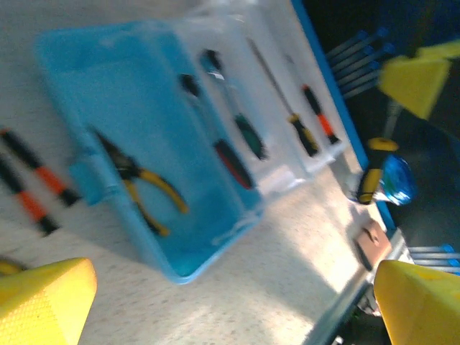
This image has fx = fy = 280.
Question: If the photo were rotated a quarter turn clockwise, would the long-shafted black-and-orange screwdriver @ (11, 140) end up nearer the bottom or top?
Answer: top

Question: If someone at the camera is told to take the rightmost of the two, which do they pick, the yellow-handled pliers @ (128, 169) or the long-shafted black-and-orange screwdriver @ (11, 140)?
Answer: the yellow-handled pliers

Question: To centre the yellow-handled pliers @ (128, 169) in the photo, should the camera be panned right or left?
Answer: left

